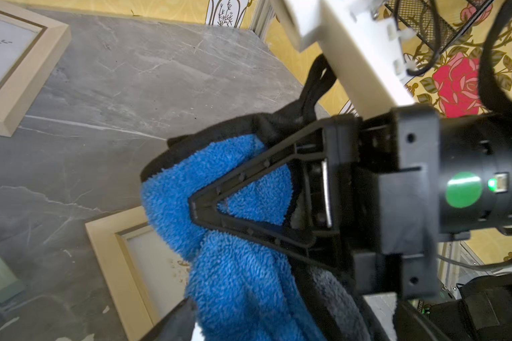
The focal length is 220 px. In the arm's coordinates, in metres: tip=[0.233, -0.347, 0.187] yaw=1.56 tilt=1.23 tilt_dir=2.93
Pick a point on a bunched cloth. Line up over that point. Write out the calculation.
Bunched cloth: at (246, 286)
Where the gripper would land: (282, 316)
Error right in the image ≈ -0.017 m
Error up in the image ≈ 0.010 m
Image right, in the arm's axes = (cos(yaw), sin(yaw)) = (cos(1.56), sin(1.56)) = (0.011, 1.000)
Image up, in the arm's axes = (-sin(yaw), cos(yaw)) = (-1.000, 0.011)
Move = error right · image right + error up · image up = -0.017 · (0.011, 1.000) + 0.010 · (-1.000, 0.011) = (-0.010, -0.017) m
Target = tip + move = (0.233, -0.347) + (-0.010, -0.017) = (0.223, -0.364) m
Length of the move = √((-0.010)² + (-0.017)²) = 0.01972 m
Lined up to begin with (within 0.02 m)? 0.01972 < 0.02, so yes
